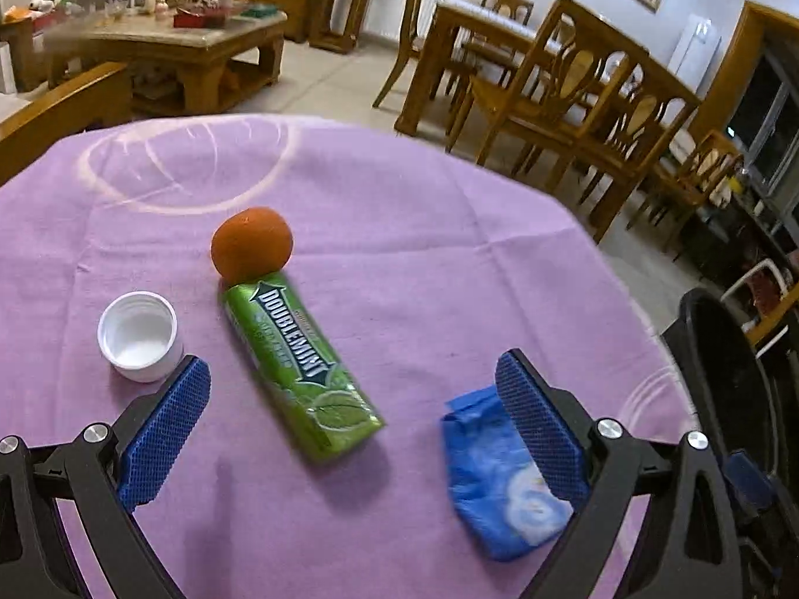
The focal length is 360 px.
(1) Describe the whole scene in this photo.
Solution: A few small items, including a round orange object, a green Doublemint pack, a white plastic cap and a crumpled blue packet, lie on a surface covered with purple cloth. Two gripper fingers with blue textured pads reach in from the bottom. Behind them is a room with a light floor, wooden tables and wooden chairs.
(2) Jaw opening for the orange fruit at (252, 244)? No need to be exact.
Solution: 4 cm wide.
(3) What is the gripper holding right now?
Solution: It isn't holding anything; its fingers are open with nothing gripped between them.
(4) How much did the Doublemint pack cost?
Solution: The photo doesn't show its price, so I can't tell.
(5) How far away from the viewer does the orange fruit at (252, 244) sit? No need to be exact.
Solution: 14 cm or so.
